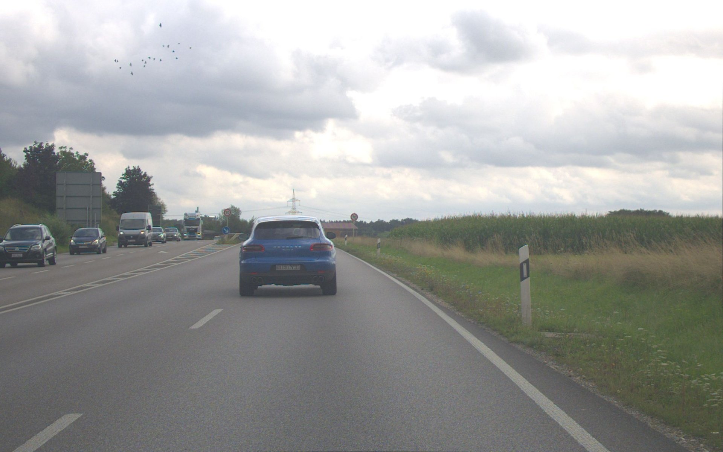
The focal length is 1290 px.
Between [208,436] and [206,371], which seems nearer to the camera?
[208,436]

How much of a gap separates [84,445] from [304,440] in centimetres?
143

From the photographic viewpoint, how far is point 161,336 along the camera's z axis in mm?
16319

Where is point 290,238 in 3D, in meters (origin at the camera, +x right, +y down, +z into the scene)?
(-1.29, 0.32, 24.19)

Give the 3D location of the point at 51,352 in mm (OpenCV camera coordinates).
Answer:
(-3486, 1479, 14635)

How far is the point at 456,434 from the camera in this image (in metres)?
8.70

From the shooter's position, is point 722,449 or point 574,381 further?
point 574,381

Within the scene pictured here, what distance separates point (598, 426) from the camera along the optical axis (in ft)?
30.0

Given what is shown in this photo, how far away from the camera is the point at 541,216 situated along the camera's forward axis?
76.0m

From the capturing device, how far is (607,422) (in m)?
9.14

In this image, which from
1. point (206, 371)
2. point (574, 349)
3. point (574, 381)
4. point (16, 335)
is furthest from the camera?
point (16, 335)

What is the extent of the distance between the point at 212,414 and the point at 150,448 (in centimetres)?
144

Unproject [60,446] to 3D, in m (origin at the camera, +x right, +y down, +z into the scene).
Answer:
(-1.95, 1.46, 8.41)

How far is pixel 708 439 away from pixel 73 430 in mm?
4294

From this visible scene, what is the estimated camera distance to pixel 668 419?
363 inches

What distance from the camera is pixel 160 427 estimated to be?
359 inches

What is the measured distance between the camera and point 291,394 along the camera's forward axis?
35.3 ft

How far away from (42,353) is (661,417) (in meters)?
7.78

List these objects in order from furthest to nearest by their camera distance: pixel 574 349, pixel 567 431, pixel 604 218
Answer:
pixel 604 218
pixel 574 349
pixel 567 431

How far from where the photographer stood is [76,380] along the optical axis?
39.2ft

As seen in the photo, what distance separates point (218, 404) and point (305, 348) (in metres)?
4.25

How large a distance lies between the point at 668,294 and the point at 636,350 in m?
6.87

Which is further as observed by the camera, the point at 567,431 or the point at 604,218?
the point at 604,218
